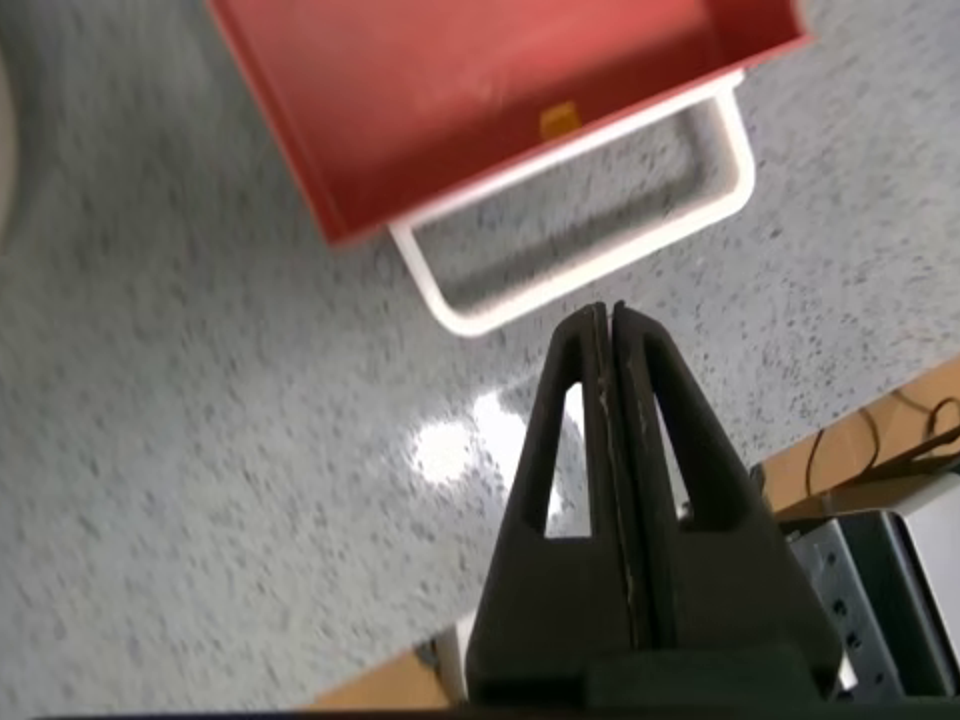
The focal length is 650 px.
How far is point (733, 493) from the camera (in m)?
0.09
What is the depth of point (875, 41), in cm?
31.4
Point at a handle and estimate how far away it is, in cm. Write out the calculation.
Pixel: (653, 237)
Endpoints: (418, 286), (745, 131)
Span in the image = sqrt((745 - 418)^2 + (286 - 131)^2) = 362 px
Physical span ≈ 14.8 cm
Distance from the camera = focal length * physical span / span in the image = 650 * 14.8 / 362 = 26.6 cm
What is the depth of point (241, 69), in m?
0.23
